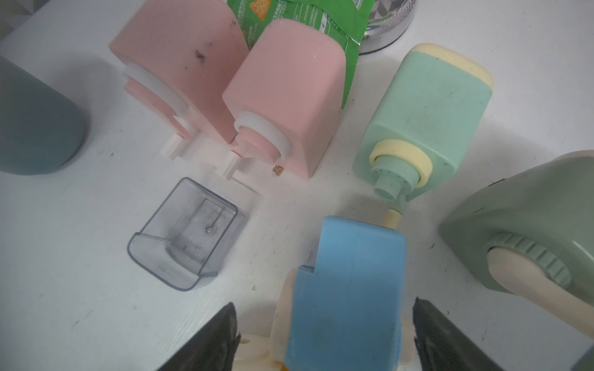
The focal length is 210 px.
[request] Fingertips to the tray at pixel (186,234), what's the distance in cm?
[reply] 12.7 cm
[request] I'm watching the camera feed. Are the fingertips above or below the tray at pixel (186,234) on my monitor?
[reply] below
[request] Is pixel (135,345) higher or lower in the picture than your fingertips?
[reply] lower
